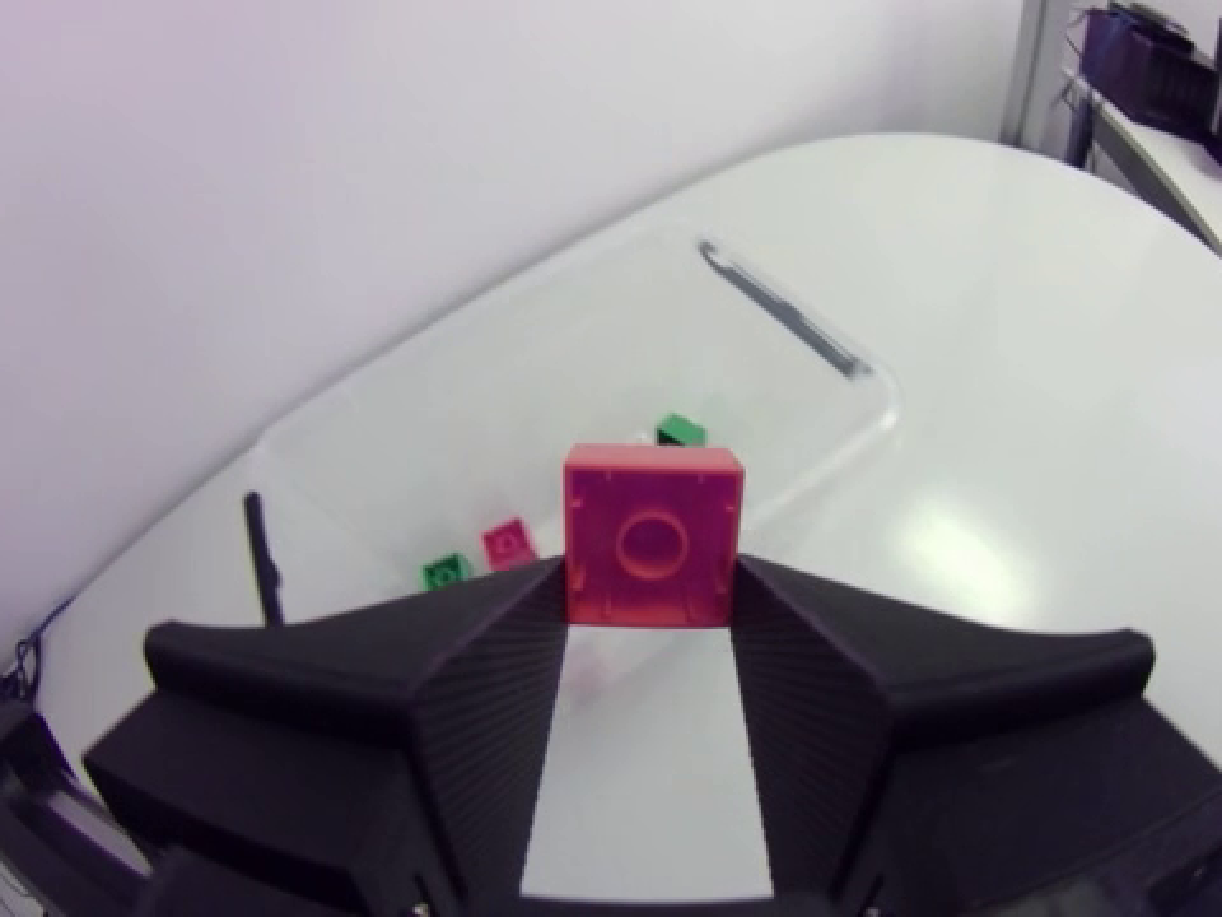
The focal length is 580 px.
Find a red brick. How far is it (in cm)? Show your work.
Position in the image: (653, 531)
Edge pixels: (653, 447), (653, 625)
Size in the image = 625 - 447 = 178 px
Actual size ≈ 3.3 cm
Distance = focal length × actual size / size in the image = 580 × 3.3 / 178 = 10.8 cm
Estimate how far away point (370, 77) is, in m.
0.38
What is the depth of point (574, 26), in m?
0.46
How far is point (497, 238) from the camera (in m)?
0.57
